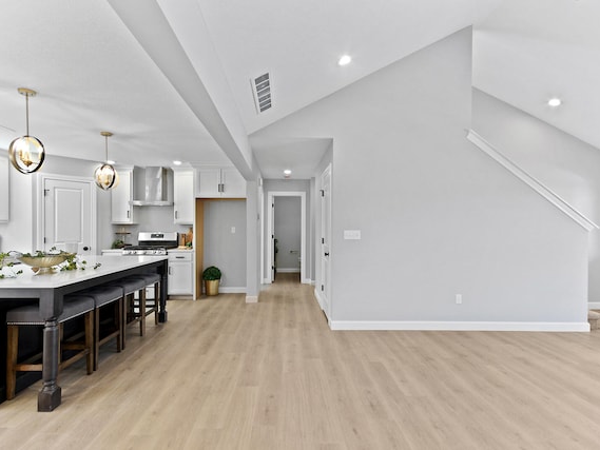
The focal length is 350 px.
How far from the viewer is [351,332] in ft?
14.4

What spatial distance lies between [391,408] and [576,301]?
3.50 m

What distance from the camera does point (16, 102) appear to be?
304 centimetres

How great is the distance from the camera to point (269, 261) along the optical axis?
8227 mm

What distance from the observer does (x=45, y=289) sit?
2424 millimetres

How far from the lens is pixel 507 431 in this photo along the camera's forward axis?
2276mm

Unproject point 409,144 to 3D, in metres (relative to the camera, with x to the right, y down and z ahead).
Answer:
(1.39, -1.02, 4.58)

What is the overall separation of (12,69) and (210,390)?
2761 millimetres

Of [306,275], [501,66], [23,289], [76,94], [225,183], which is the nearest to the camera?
[23,289]

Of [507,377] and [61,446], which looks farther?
[507,377]

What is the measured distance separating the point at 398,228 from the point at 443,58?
2.24 meters

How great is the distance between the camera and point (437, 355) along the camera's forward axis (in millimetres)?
3616

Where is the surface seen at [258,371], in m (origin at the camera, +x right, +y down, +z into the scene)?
(-0.37, 1.30, 3.14)

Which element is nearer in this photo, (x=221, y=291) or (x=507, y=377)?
(x=507, y=377)

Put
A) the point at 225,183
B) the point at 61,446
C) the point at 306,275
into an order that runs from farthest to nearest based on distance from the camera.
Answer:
the point at 306,275 → the point at 225,183 → the point at 61,446

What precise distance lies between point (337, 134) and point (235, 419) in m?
3.44

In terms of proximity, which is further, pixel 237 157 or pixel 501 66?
pixel 501 66

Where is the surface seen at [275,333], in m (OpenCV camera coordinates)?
(-0.30, 1.32, 4.29)

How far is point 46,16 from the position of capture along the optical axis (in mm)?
1814

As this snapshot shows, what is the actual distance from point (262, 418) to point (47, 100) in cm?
316

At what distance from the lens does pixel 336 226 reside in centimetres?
452

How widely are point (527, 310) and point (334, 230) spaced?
2.62 m

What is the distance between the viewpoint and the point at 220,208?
691cm
